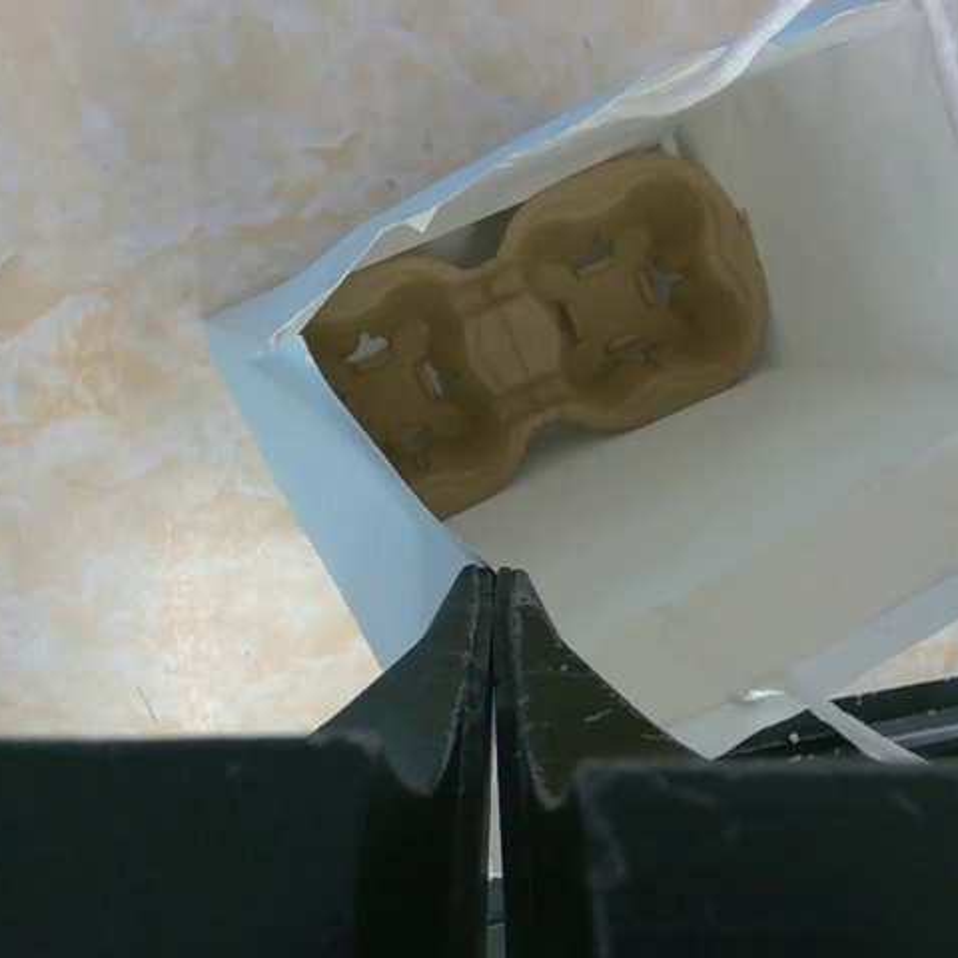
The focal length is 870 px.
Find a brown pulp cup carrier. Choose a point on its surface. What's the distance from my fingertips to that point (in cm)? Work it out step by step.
Where the fingertips would meet: at (495, 591), depth ≈ 14.9 cm
Brown pulp cup carrier: at (595, 330), depth ≈ 37.4 cm
Ahead = object depth − fingertip depth = 37.4 − 14.9 = 22.5 cm
Right of the fingertips ≈ 4.3 cm
Down from the fingertips ≈ -8.4 cm
Distance = √(ahead² + right² + down²) = √(22.5² + 4.3² + (-8.4)²) = 24.4 cm
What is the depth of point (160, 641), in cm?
39.2
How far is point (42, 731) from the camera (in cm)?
38.3
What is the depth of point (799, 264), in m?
0.324
